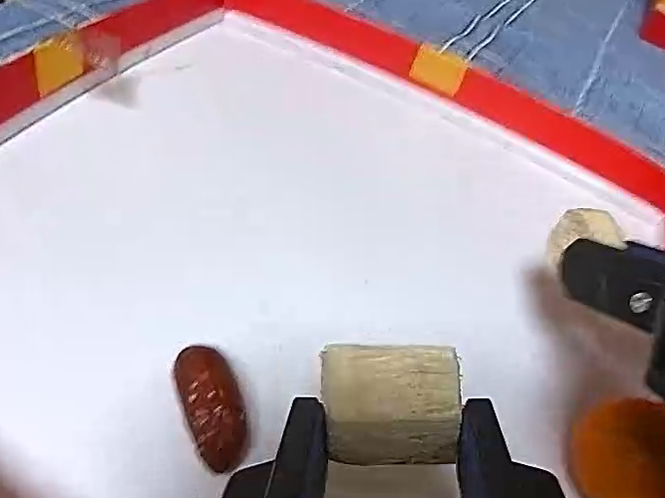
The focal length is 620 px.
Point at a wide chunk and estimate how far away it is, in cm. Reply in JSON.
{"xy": [392, 403], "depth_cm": 11.4}
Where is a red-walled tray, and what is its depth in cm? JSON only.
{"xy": [576, 134], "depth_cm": 28.0}
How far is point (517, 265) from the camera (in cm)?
22.9
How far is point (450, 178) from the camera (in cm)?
25.5
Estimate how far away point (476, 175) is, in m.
0.262
